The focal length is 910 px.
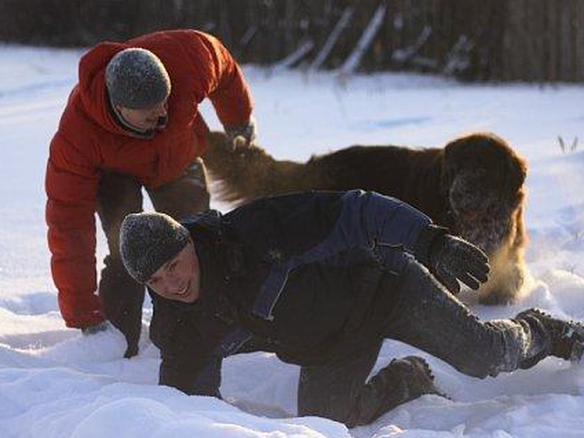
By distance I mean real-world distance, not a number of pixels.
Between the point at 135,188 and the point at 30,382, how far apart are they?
1.17m

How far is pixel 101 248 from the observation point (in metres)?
5.51

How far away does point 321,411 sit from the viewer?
316 cm

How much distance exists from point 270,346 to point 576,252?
2451 mm

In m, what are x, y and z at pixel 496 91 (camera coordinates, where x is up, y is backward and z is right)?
(1.54, -11.05, 2.48)

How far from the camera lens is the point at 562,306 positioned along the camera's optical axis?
4201 mm

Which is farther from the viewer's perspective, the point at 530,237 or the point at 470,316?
the point at 530,237

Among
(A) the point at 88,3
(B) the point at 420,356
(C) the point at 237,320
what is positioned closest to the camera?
(C) the point at 237,320

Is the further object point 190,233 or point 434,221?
point 434,221

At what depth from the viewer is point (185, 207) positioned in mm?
4127

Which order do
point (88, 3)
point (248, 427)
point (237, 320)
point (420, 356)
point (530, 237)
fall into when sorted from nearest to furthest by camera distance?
point (248, 427) → point (237, 320) → point (420, 356) → point (530, 237) → point (88, 3)

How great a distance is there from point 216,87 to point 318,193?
147 centimetres

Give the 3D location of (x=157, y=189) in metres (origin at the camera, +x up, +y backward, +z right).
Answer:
(0.13, -4.11, -0.60)

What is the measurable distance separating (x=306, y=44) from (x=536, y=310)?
1149 cm

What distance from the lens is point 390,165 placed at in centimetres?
440

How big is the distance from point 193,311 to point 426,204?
1.60 m

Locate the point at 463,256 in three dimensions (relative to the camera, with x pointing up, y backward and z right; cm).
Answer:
(-11, -273, 51)

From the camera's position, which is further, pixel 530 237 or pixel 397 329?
pixel 530 237

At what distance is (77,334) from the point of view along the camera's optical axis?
4.17m

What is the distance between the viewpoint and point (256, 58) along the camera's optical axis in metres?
15.3

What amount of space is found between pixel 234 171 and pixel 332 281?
1.77m

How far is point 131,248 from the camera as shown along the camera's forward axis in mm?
2708

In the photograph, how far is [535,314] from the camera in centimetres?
340
